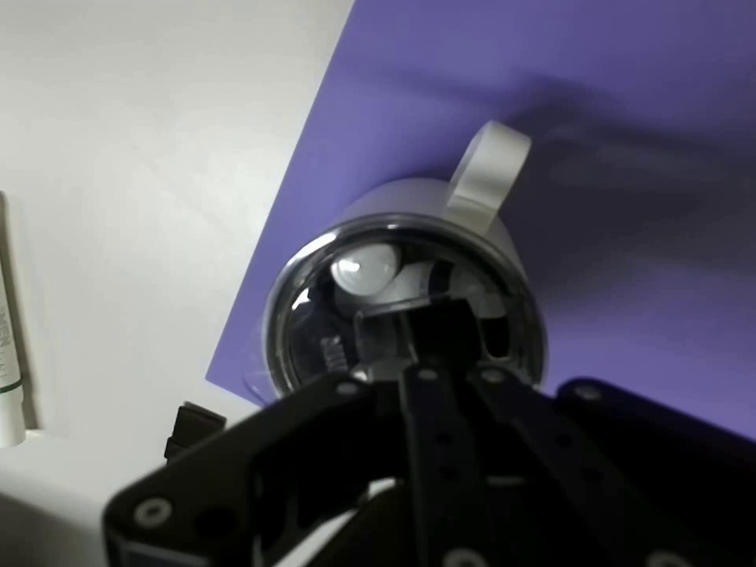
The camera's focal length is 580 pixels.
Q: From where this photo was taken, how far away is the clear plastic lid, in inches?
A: That's 7.3 in.
